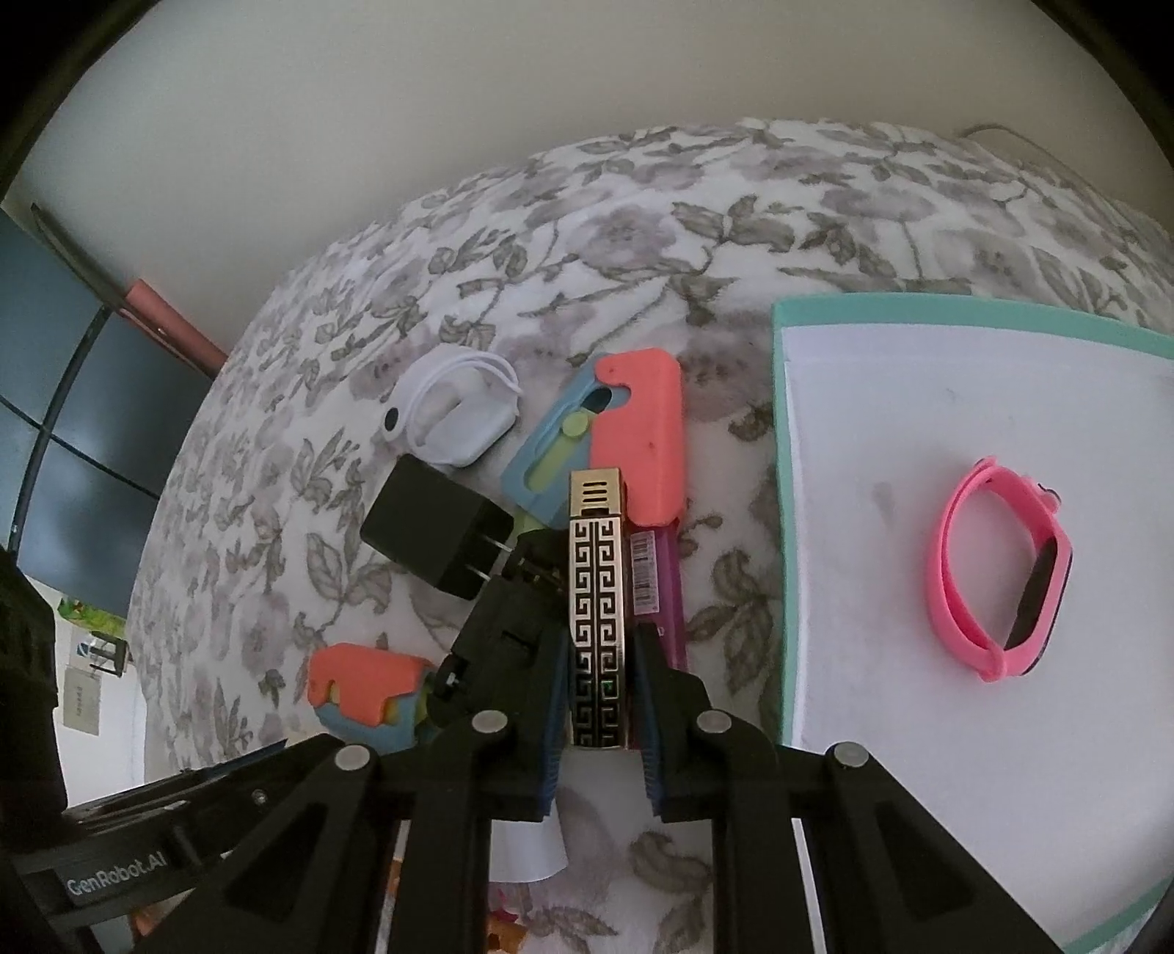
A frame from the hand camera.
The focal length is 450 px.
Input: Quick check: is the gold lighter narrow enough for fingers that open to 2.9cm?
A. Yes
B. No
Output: A
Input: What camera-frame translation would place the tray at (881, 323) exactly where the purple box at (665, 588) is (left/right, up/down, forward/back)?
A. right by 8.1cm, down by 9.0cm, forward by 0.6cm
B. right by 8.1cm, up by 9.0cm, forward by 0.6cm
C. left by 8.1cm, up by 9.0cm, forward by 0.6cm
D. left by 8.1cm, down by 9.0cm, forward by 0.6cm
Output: D
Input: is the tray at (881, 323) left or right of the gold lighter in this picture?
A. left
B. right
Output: B
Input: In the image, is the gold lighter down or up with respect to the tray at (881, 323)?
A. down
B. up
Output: A
